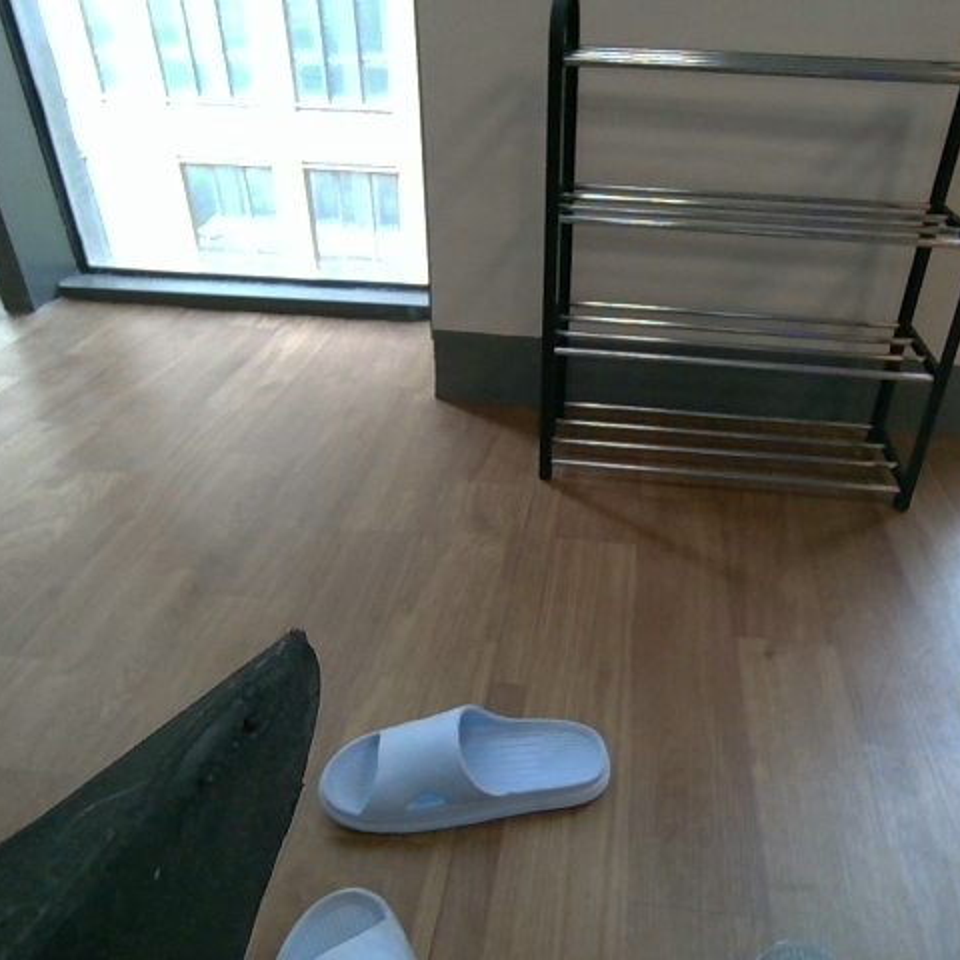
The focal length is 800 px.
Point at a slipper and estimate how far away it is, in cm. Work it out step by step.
Pixel: (469, 765)
Edges: (321, 791), (602, 741)
Size in pixels = sqrt((602 - 321)^2 + (791 - 741)^2) = 285 px
Real size ≈ 23.6 cm
Depth = focal length * real size / size in pixels = 800 * 23.6 / 285 = 66.2 cm
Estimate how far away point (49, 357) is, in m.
1.448
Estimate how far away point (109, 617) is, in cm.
84.2
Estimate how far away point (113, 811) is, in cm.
6.7
